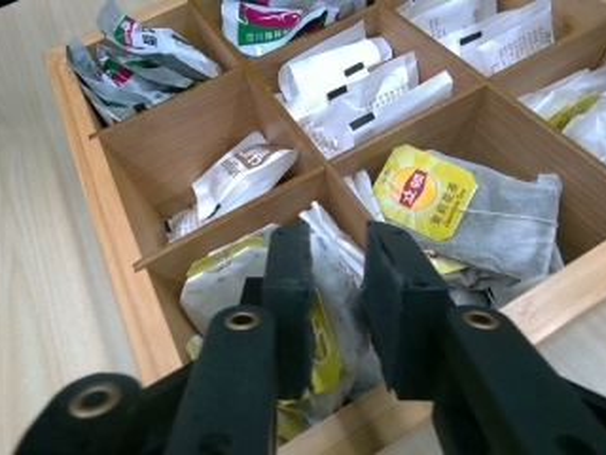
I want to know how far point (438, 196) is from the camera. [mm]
144
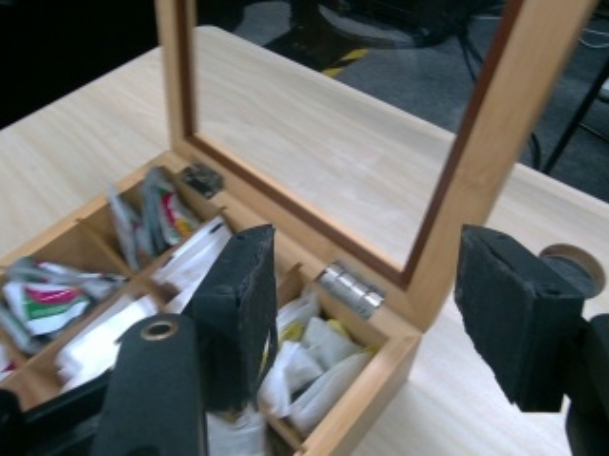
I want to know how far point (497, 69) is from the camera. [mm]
138
